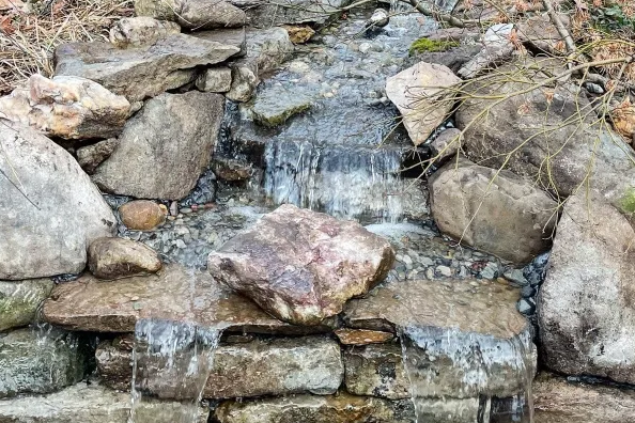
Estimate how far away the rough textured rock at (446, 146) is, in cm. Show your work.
Edges: (431, 156), (462, 134)
True span ≈ 21.5 cm
Span in the image = √((462 − 431)² + (156 − 134)²) = 38 px
Focal length ≈ 790 px
Distance = focal length × true span / span in the image = 790 × 21.5 / 38 = 447.0 cm
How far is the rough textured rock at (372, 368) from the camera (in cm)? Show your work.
Edges: (344, 378), (409, 378)
True span ≈ 29.7 cm
Span in the image = 409 − 344 = 65 px
Distance = focal length × true span / span in the image = 790 × 29.7 / 65 = 361.0 cm
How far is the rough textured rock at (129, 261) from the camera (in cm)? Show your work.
Edges: (87, 262), (160, 259)
True span ≈ 35.5 cm
Span in the image = √((160 − 87)² + (262 − 259)²) = 73 px
Distance = focal length × true span / span in the image = 790 × 35.5 / 73 = 384.2 cm
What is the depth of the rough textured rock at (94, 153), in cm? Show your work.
Edges: (83, 169), (116, 138)
True span ≈ 24.8 cm
Span in the image = √((116 − 83)² + (169 − 138)²) = 45 px
Distance = focal length × true span / span in the image = 790 × 24.8 / 45 = 435.4 cm
